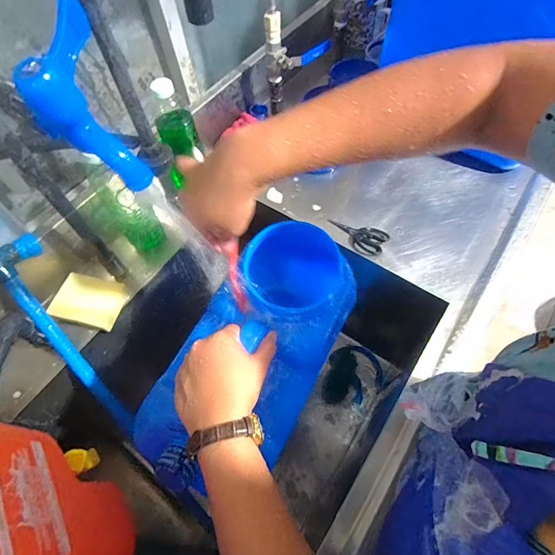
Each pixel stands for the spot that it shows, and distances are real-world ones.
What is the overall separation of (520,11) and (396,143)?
0.39m

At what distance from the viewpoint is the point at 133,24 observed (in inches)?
23.90

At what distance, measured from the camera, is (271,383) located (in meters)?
0.42

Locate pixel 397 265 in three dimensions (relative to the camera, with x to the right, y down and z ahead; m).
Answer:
(0.199, -0.019, 0.579)

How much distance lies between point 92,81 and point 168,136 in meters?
0.18

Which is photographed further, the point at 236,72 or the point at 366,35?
the point at 366,35

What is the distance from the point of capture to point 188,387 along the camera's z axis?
1.071ft

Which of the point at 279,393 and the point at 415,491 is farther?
the point at 279,393

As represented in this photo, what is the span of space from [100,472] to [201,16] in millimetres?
703

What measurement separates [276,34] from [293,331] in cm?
51.8

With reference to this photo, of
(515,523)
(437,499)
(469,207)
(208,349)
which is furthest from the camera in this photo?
(469,207)

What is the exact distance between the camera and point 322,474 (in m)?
0.75

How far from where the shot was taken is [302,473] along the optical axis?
0.75 m

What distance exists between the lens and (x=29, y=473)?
300mm

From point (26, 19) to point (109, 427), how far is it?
0.66 metres

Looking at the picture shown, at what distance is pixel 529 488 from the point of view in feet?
0.63

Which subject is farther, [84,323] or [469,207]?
[469,207]

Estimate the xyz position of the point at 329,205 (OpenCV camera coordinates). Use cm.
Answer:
(9.4, -13.2, 64.0)

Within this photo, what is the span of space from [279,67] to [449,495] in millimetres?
686

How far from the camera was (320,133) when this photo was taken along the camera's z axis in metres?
0.28

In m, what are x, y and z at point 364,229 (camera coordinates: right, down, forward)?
(0.151, -0.083, 0.610)

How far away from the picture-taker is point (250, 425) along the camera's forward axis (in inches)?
11.73

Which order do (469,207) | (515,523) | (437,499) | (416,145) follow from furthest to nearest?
(469,207) → (416,145) → (437,499) → (515,523)
